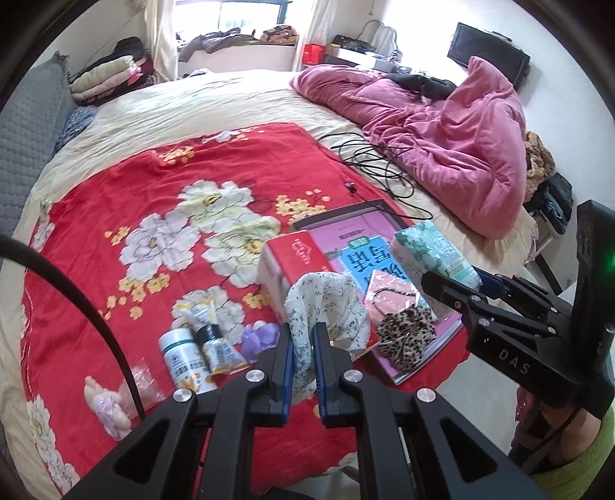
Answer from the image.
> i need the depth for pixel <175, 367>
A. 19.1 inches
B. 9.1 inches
B. 9.1 inches
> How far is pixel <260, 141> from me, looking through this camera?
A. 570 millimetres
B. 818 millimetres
A. 570 millimetres
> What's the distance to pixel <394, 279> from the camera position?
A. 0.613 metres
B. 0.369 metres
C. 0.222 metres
B. 0.369 metres
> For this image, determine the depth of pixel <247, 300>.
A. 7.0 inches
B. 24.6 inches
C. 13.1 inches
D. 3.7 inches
C. 13.1 inches
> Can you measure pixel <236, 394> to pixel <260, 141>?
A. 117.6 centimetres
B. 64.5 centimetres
B. 64.5 centimetres
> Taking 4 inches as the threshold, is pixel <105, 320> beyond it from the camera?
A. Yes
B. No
A. Yes
